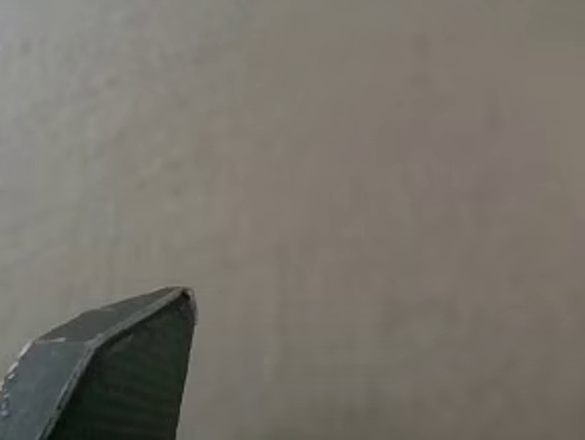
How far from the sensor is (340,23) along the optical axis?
17.8 cm

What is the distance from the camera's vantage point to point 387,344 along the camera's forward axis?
0.120m

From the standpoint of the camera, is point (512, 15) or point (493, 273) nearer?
point (493, 273)

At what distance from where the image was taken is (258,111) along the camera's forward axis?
0.519ft

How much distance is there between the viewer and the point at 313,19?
179 millimetres

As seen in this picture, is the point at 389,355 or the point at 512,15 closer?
the point at 389,355

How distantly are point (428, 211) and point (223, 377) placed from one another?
0.046 meters

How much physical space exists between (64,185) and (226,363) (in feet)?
0.158

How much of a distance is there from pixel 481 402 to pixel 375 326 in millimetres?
20

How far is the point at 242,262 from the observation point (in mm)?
132

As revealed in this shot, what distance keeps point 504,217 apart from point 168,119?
0.065 meters

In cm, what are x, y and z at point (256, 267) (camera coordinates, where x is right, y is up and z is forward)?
(-0.5, -0.8, 13.1)

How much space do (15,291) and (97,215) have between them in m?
0.019

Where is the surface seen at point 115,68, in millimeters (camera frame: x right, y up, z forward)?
(-35, 30, 169)

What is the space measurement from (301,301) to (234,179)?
3.0 cm

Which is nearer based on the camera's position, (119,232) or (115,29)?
(119,232)

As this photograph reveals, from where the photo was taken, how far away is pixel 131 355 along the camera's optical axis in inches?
3.32

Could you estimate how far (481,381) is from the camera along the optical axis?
0.375 feet

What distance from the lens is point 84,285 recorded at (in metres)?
0.130

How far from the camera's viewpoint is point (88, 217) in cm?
14.0

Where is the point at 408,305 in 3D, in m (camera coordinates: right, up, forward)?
(0.018, -0.013, 0.125)
